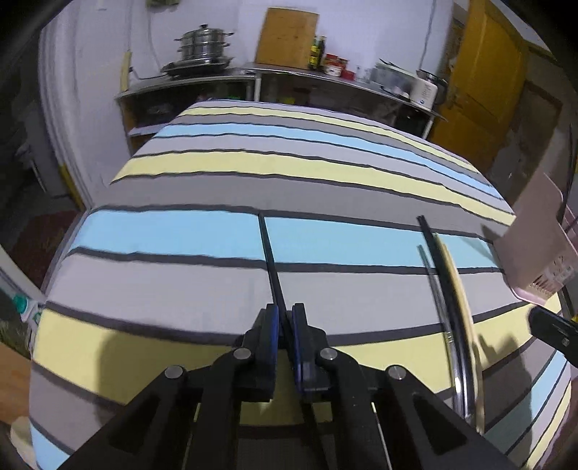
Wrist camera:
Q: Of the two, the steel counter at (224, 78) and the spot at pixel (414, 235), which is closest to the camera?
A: The spot at pixel (414, 235)
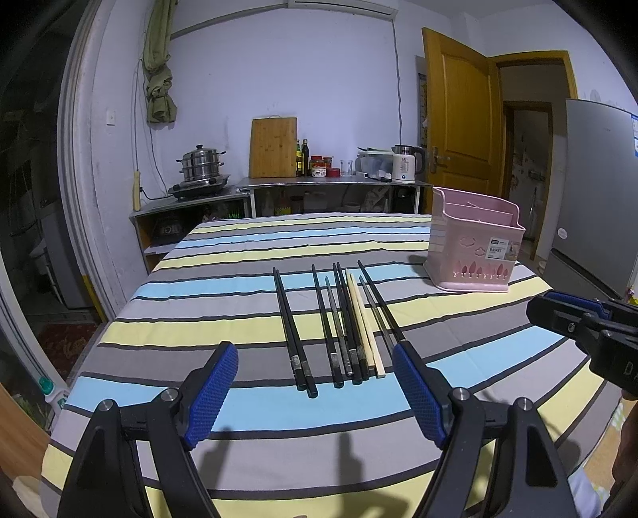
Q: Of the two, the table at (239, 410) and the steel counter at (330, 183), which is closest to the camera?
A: The table
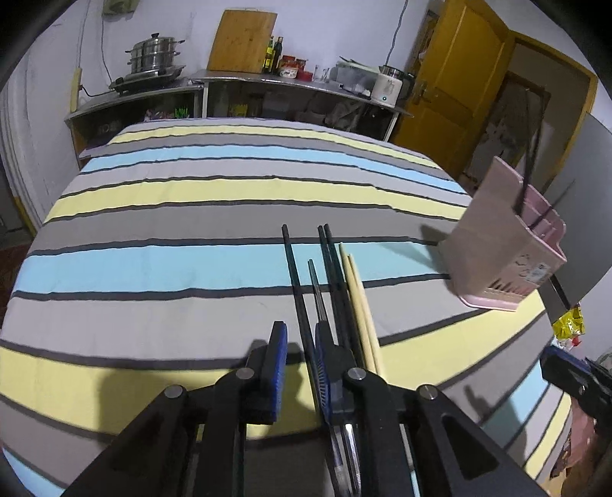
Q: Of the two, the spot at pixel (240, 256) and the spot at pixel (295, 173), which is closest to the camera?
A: The spot at pixel (240, 256)
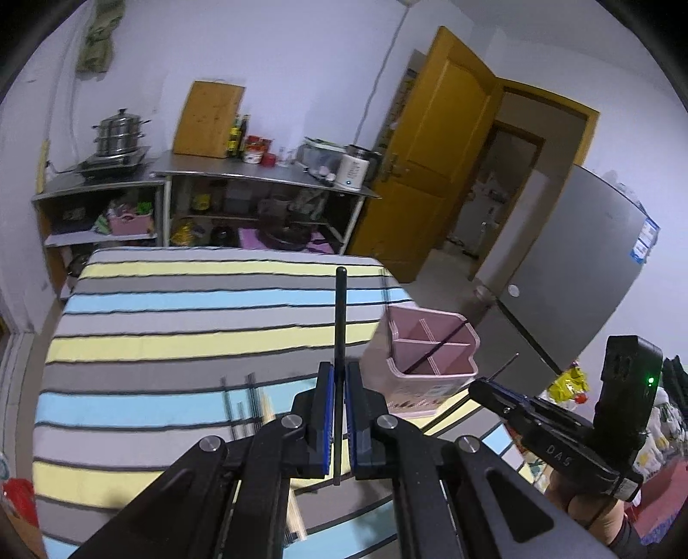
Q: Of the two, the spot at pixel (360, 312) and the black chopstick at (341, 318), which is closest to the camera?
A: The black chopstick at (341, 318)
